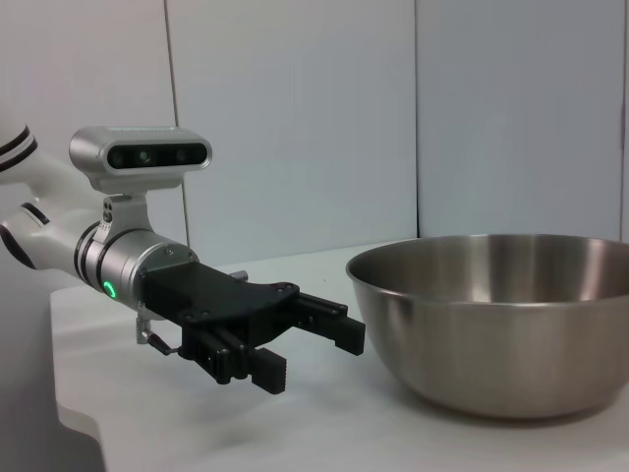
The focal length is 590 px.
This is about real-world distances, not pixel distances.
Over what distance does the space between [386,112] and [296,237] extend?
0.252m

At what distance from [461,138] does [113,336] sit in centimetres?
57.2

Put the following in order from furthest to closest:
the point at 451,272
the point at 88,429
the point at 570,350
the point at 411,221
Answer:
the point at 411,221
the point at 451,272
the point at 88,429
the point at 570,350

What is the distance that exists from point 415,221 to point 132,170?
2.318 feet

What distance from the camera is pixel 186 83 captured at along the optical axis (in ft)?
2.705

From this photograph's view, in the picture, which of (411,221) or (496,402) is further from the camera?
(411,221)

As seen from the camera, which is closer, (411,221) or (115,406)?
(115,406)

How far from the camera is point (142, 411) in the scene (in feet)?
1.381

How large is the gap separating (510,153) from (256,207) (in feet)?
1.224

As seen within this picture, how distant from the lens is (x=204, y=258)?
88.3cm

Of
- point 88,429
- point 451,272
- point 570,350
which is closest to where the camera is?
point 570,350

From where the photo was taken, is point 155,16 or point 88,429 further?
point 155,16

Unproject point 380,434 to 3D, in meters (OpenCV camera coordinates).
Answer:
(0.037, 0.123, 0.373)

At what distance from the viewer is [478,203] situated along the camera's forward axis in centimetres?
89.2

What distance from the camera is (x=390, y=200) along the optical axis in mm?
1004

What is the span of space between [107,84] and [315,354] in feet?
1.606

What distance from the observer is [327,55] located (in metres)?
0.907

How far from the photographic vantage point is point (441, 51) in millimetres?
898

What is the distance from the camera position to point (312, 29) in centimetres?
88.8

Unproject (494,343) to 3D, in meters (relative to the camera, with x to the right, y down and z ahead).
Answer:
(0.100, 0.061, 0.345)

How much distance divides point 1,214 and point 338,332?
0.568 m

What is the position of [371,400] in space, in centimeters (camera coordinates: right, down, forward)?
(3.6, 11.5, 42.1)

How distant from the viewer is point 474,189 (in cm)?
89.6
